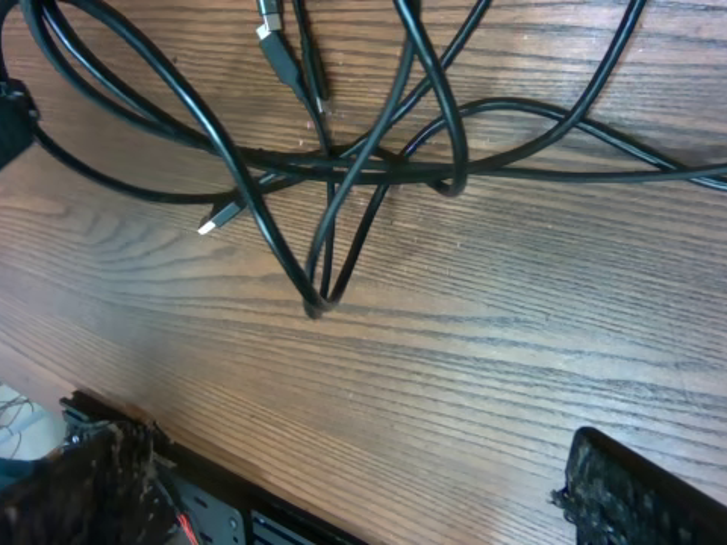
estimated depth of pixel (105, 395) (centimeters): 47.7
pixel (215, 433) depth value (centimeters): 39.8
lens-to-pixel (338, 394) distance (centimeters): 31.1
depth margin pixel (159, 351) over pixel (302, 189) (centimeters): 12.8
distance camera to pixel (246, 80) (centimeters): 26.4
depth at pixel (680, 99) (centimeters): 17.4
